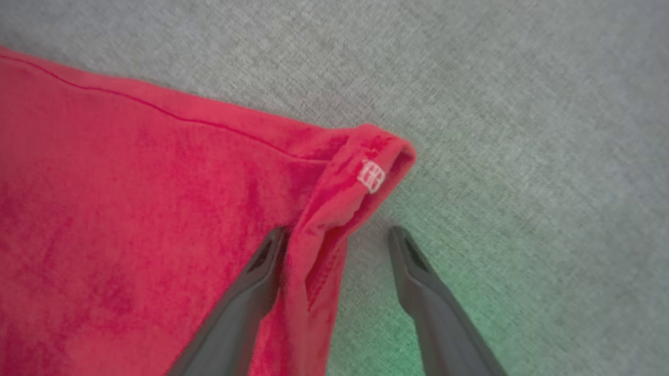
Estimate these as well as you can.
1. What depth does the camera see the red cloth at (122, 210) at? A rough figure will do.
10 cm
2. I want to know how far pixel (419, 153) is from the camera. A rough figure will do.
10 cm
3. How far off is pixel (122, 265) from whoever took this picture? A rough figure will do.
10 cm
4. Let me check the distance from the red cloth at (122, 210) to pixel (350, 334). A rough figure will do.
10 cm
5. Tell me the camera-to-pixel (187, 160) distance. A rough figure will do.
10 cm
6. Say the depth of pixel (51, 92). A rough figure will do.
10 cm
